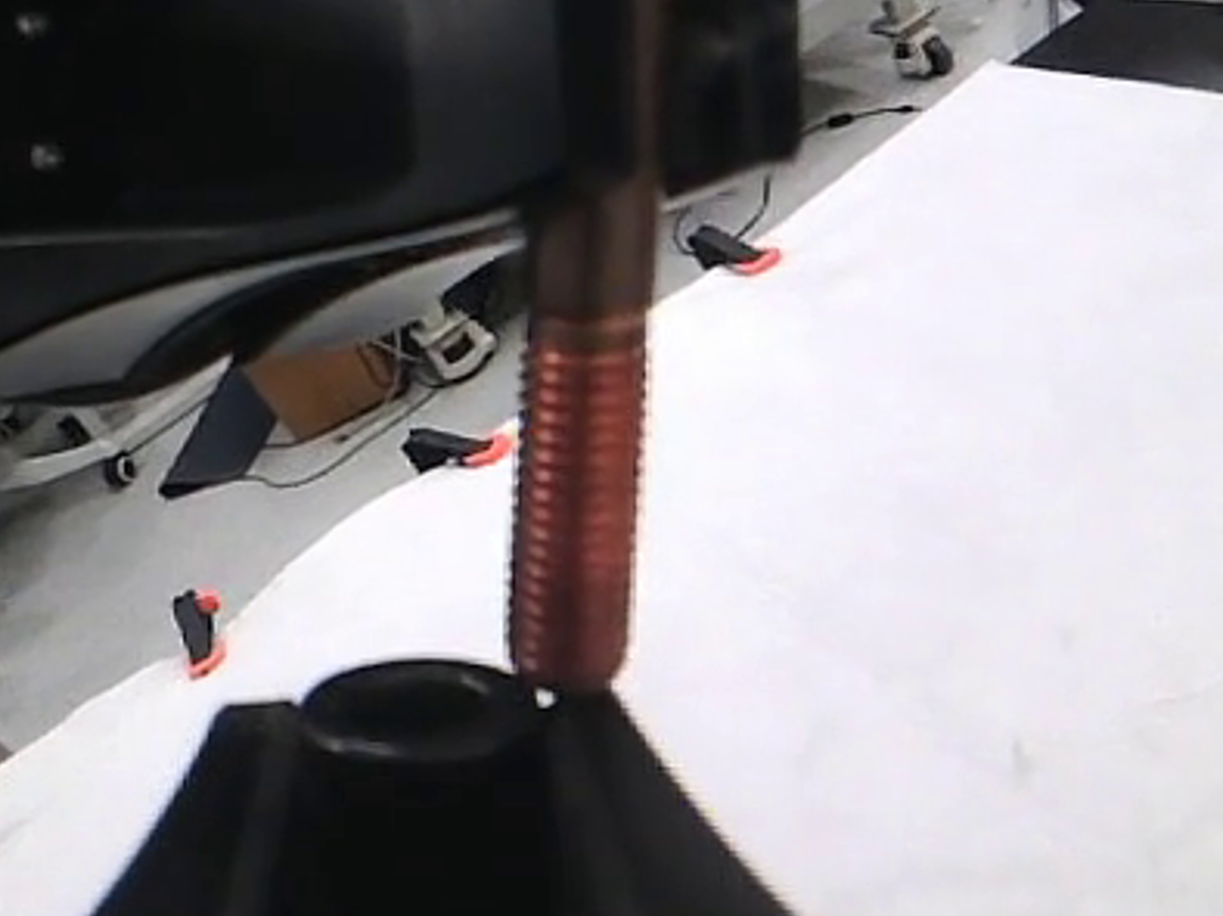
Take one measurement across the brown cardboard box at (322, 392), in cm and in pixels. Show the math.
True size ≈ 22.1 cm
Endpoints: (268, 400), (394, 383)
Size in pixels = √((394 - 268)² + (400 - 383)²) = 127 px
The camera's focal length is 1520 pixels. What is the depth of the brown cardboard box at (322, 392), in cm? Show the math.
Depth = focal length · true size / size in pixels = 1520 · 22.1 / 127 = 264.5 cm
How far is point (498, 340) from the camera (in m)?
2.511
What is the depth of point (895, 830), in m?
0.421
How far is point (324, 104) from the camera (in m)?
0.122
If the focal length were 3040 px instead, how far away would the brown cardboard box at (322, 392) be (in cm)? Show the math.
Depth = focal length · true size / size in pixels = 3040 · 22.1 / 127 = 529.0 cm
